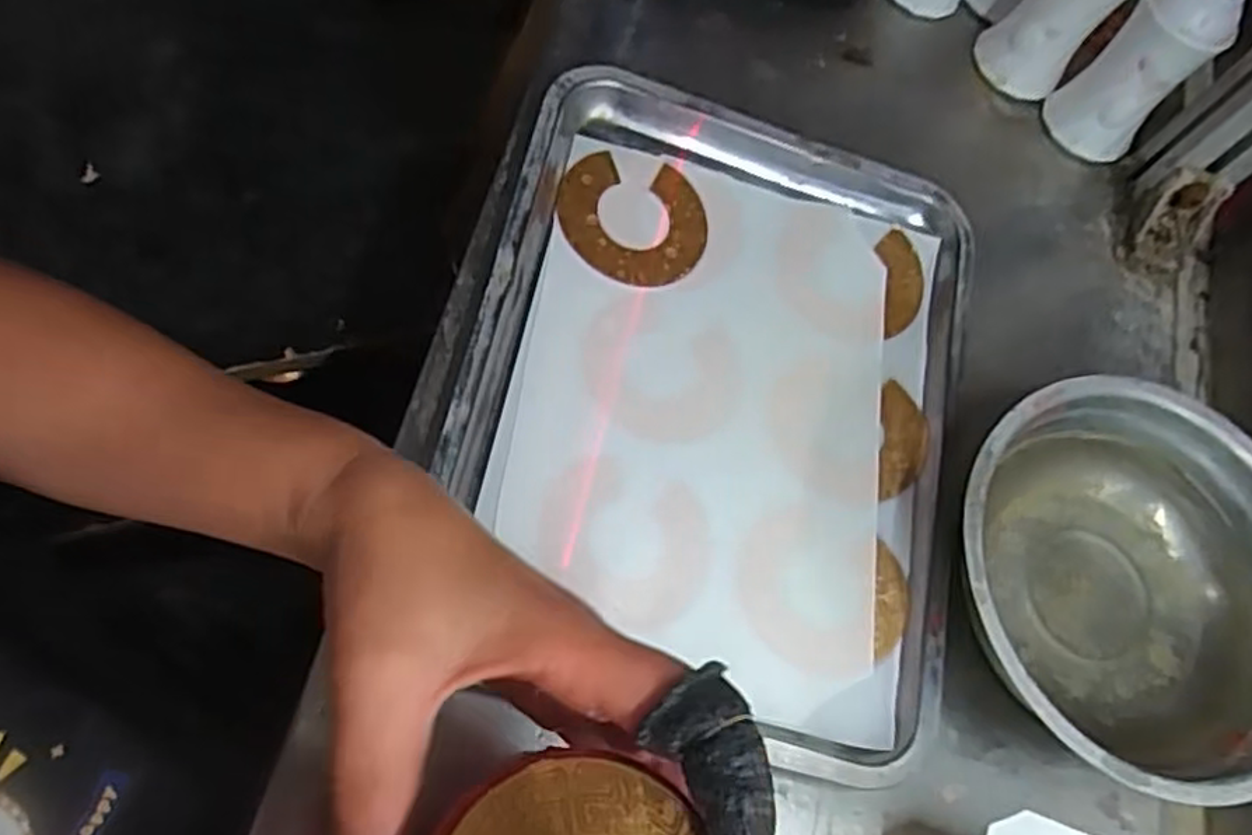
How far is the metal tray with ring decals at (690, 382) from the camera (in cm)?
44.0
